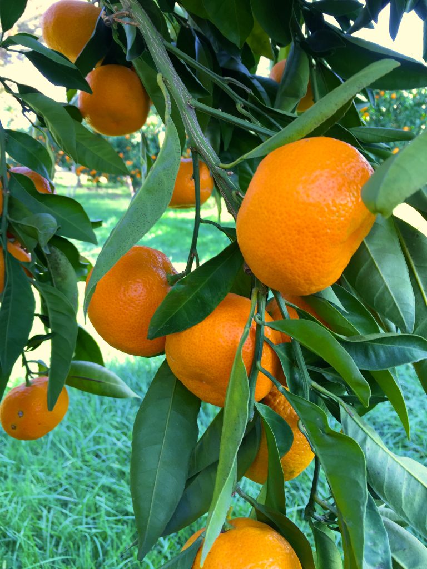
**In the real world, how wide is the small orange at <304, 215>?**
approximately 0.071m

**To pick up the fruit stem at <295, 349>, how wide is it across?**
approximately 0.003m

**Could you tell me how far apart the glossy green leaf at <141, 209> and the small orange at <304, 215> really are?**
approximately 0.073m

